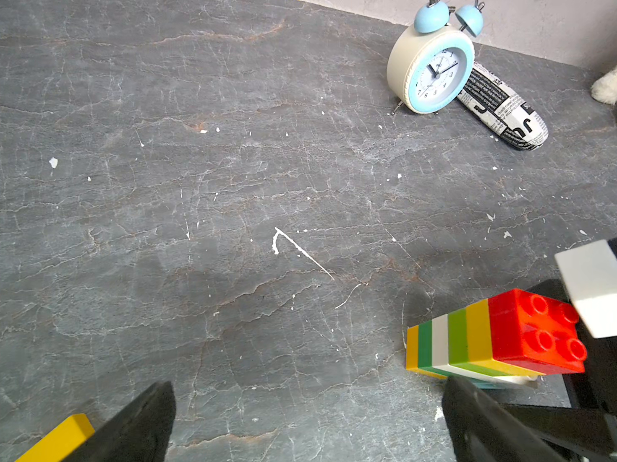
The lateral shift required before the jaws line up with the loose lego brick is 15 cm left.
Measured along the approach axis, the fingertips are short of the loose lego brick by 3 cm.
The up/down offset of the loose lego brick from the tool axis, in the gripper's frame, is 8 cm down.
